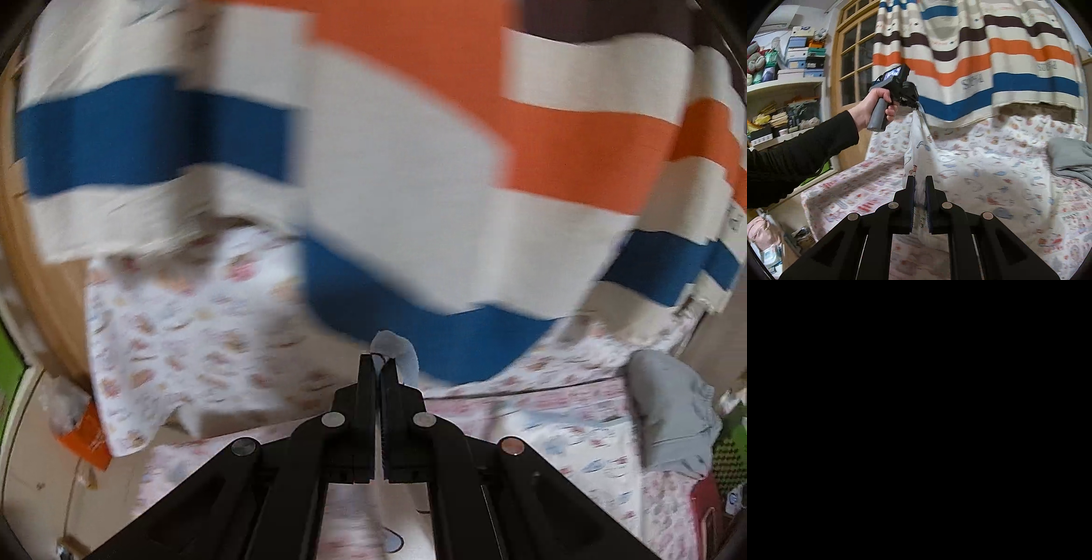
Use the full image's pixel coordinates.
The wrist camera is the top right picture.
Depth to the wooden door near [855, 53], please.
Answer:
About 86.1 cm from the camera.
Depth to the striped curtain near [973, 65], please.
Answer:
About 39.6 cm from the camera.
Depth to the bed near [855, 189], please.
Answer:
About 29.4 cm from the camera.
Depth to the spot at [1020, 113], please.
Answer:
About 40.8 cm from the camera.
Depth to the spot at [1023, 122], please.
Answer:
About 40.5 cm from the camera.
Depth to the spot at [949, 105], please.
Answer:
About 45.7 cm from the camera.
